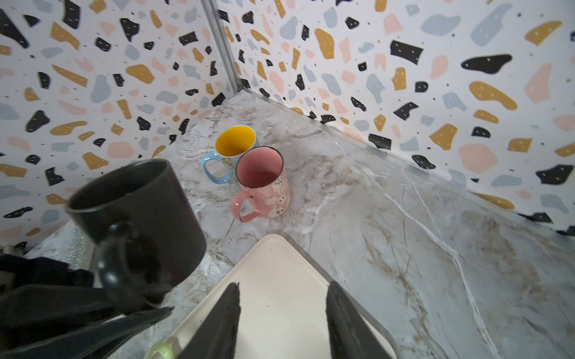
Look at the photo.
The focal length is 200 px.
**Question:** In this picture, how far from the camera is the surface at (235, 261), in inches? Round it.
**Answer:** It's roughly 15 in from the lens.

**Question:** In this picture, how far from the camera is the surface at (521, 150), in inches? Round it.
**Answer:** Maybe 13 in.

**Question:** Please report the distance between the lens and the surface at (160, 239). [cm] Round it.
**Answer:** About 17 cm.

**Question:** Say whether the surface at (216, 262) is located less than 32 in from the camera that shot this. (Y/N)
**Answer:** Y

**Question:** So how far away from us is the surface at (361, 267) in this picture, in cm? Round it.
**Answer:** 35 cm, roughly.

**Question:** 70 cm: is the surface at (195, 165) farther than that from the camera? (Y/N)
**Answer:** N

